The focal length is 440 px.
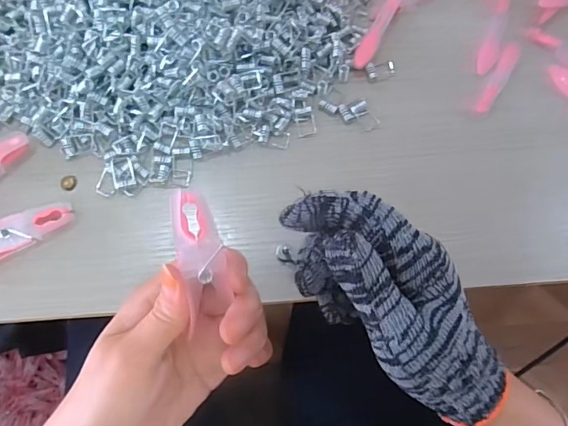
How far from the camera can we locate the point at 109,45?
0.315m

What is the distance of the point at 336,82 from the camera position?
352mm

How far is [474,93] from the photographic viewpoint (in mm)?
359

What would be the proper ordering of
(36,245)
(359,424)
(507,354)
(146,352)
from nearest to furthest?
(146,352), (36,245), (359,424), (507,354)

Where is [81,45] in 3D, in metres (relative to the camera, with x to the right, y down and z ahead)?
(-0.143, -0.117, 0.316)

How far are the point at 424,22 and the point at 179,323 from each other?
30.9 cm

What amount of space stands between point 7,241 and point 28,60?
0.436ft

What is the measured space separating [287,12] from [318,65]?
44 millimetres

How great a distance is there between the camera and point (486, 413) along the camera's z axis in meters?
0.227

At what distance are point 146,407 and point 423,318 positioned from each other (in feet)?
0.476

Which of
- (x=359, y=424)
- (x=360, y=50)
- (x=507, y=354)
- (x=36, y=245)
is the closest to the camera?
(x=36, y=245)

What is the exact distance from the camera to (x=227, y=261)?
0.220 metres

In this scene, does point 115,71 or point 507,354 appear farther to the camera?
point 507,354

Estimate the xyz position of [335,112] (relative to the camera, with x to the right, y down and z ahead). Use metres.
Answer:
(0.039, -0.076, 0.342)

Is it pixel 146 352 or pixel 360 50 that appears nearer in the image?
pixel 146 352

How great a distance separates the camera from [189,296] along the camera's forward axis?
0.711 ft

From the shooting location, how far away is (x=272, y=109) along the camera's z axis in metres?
0.334

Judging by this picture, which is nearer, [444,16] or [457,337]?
[457,337]

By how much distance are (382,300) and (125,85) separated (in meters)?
0.232

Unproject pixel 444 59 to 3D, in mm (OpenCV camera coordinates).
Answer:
(127, -122, 364)

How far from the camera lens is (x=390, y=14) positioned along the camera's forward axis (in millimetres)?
358

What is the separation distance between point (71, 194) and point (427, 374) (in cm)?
26.2

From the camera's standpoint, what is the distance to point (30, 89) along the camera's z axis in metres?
0.321
